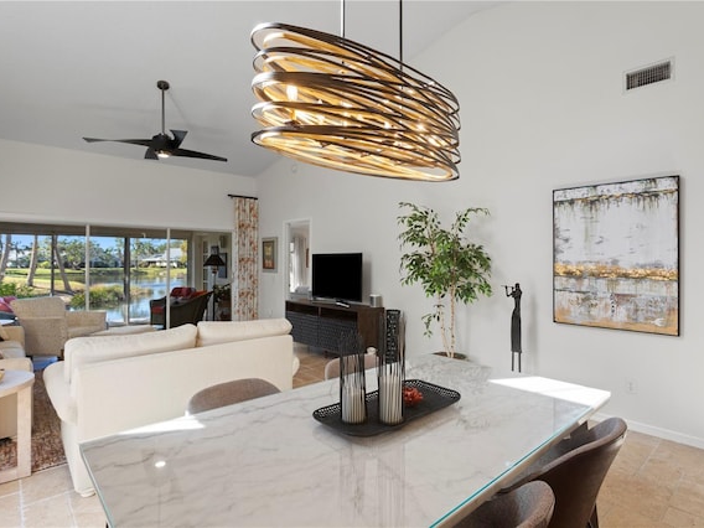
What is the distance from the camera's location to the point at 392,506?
0.98 meters

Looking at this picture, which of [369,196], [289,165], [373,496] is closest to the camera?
[373,496]

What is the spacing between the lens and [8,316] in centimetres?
555

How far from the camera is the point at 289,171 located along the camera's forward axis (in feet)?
23.1

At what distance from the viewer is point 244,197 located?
7697 mm

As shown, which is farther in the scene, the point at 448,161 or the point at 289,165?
the point at 289,165

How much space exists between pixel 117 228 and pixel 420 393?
20.9ft

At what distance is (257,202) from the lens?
7.87 metres

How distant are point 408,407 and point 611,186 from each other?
9.57ft

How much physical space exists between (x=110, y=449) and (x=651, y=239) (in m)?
3.71

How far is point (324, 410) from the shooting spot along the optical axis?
1556mm

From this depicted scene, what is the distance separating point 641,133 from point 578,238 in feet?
3.13

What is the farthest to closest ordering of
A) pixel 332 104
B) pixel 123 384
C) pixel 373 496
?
1. pixel 123 384
2. pixel 332 104
3. pixel 373 496

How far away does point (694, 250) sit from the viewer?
2.99 metres

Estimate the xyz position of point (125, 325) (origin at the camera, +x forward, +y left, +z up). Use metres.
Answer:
(6.74, 3.68, -1.00)

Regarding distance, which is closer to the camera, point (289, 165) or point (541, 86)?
point (541, 86)

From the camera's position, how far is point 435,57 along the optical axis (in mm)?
4840

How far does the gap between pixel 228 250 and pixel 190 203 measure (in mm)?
1097

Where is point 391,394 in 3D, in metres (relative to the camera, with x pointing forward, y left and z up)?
(1.44, -0.14, -0.46)

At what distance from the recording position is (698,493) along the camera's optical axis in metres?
2.39

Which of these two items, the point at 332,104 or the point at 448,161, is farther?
the point at 448,161

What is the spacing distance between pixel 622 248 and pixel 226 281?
6.43 meters

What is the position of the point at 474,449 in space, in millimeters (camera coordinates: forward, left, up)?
(1280, -386, -586)
